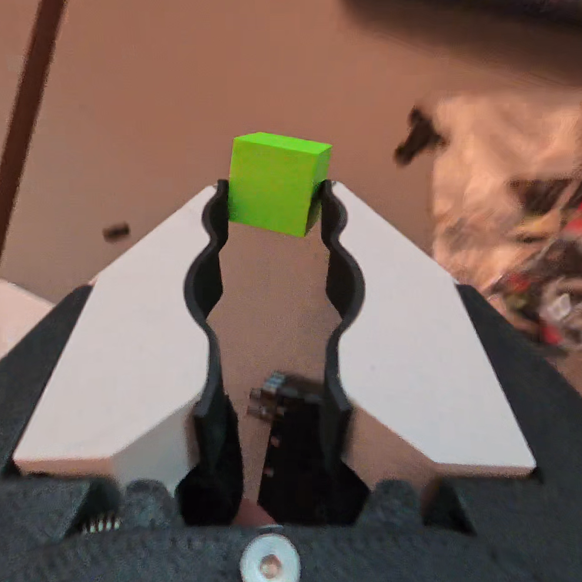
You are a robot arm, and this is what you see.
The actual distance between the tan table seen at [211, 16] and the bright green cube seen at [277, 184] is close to seven inches.
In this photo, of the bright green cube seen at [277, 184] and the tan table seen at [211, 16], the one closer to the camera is the bright green cube.
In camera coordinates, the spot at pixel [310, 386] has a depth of ten inches.
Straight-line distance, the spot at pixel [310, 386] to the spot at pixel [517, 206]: five inches.
